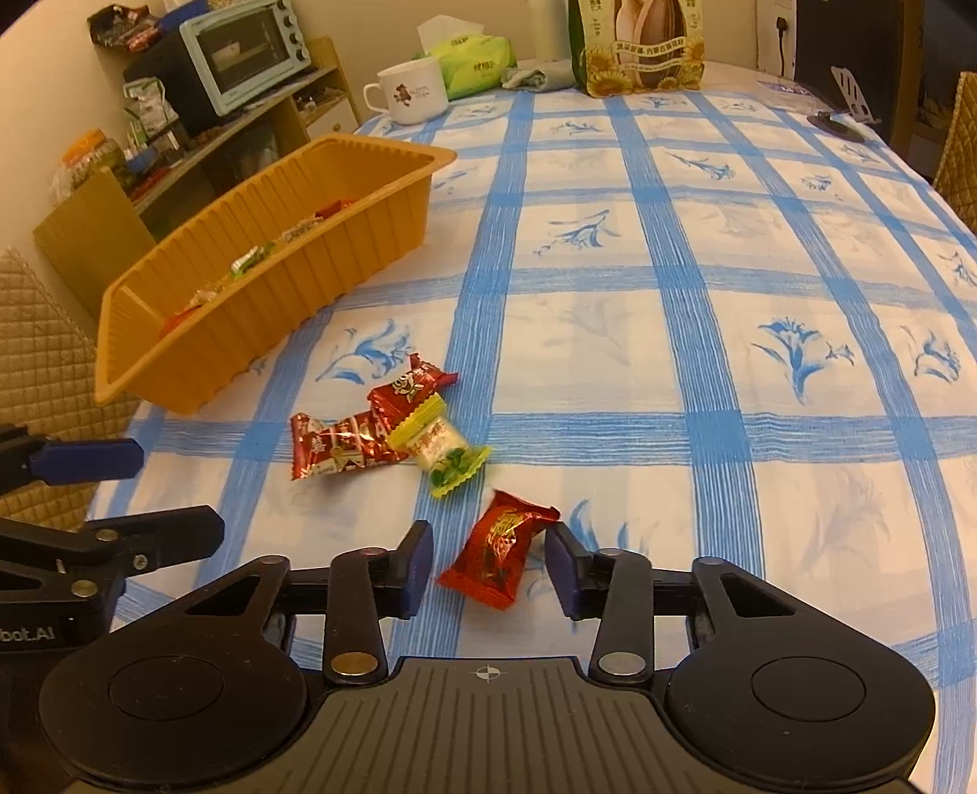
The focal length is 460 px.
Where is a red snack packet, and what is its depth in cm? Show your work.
Position in the image: (486, 571)
Edges: (472, 597), (523, 501)
Size in pixels = √((523 − 472)² + (597 − 501)²) = 109 px
Physical size ≈ 4.1 cm
Depth = focal length × physical size / size in pixels = 460 × 4.1 / 109 = 17.3 cm
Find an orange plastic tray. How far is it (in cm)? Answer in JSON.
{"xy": [177, 371], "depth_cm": 22.9}
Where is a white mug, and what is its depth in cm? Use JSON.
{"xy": [415, 92], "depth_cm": 47.0}
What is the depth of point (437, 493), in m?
0.191
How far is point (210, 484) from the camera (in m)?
0.227
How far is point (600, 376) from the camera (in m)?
0.217
